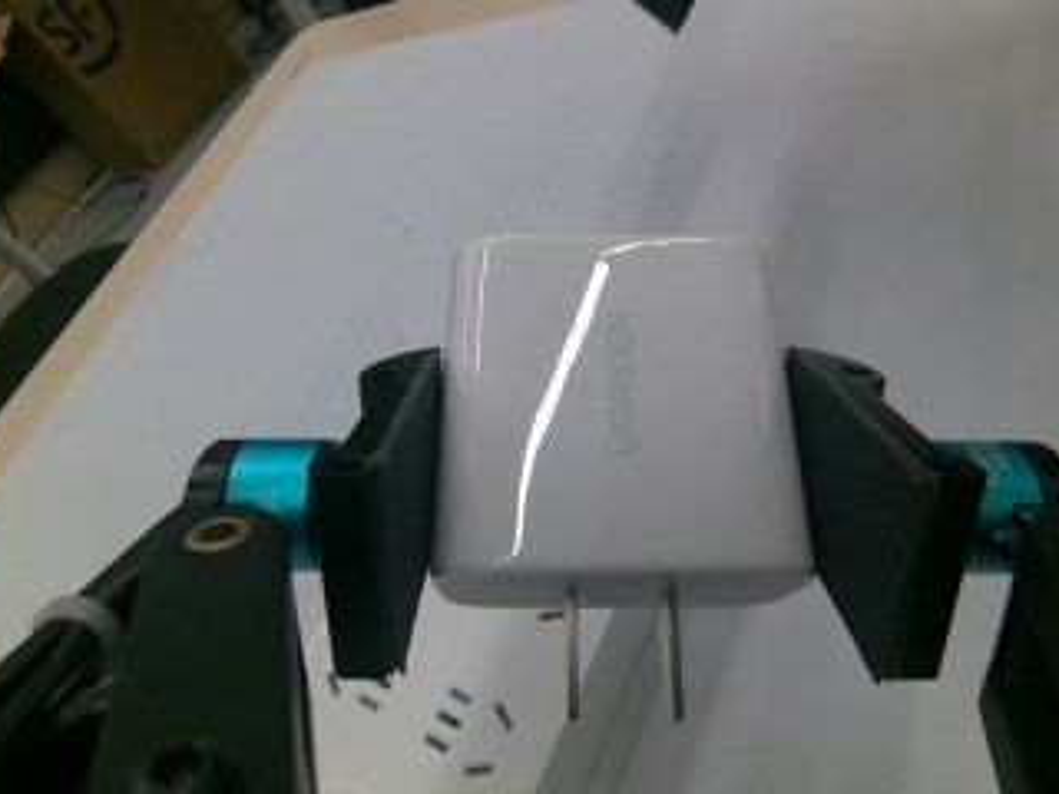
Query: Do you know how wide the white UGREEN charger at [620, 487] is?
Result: About 4.0 centimeters.
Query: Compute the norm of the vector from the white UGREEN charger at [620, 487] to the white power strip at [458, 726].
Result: About 13.7 centimeters.
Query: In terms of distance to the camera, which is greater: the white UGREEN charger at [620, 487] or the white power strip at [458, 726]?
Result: The white power strip.
